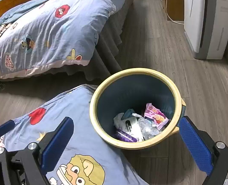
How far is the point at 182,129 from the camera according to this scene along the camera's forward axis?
101 mm

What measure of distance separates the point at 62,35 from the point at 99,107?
1.018ft

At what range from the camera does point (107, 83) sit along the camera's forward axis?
42.8 centimetres

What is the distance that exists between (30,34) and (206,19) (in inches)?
38.92

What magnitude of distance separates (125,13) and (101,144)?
115.9cm

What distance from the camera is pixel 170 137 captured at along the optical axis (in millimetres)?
511

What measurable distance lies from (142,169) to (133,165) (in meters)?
0.039

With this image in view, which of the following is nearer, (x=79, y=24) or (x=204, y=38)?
(x=79, y=24)

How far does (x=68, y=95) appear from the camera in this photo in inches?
18.49

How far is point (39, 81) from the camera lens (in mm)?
996

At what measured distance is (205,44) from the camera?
629 millimetres

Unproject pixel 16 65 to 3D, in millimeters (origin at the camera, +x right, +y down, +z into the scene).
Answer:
(-706, -176, 734)

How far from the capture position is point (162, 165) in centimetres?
45.0

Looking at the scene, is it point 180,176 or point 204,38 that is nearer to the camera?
point 180,176

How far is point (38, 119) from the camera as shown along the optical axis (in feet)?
1.453

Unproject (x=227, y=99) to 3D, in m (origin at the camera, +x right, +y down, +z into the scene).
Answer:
(0.607, 0.054, 0.511)
